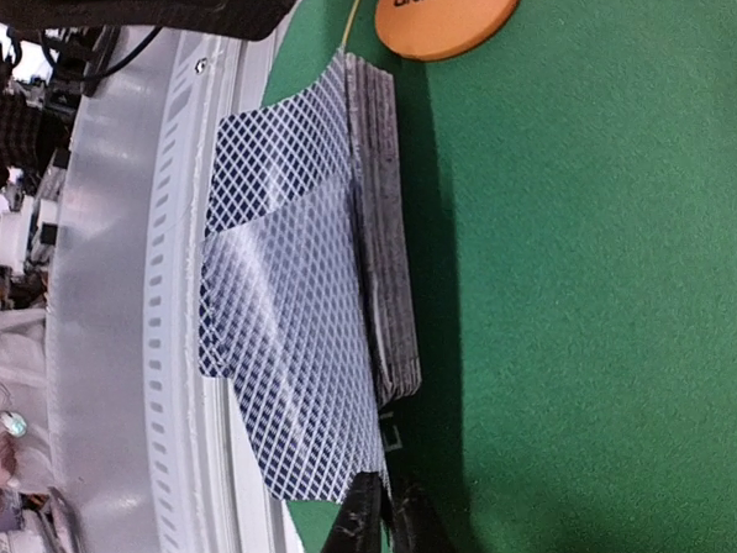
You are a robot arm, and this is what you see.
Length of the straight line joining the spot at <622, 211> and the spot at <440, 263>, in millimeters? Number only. 44
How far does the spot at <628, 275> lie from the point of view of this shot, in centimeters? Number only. 7.2
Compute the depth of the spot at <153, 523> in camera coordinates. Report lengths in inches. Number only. 7.7
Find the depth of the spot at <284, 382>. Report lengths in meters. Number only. 0.105
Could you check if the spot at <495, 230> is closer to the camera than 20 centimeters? Yes.
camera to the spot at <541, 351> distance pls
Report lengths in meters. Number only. 0.083
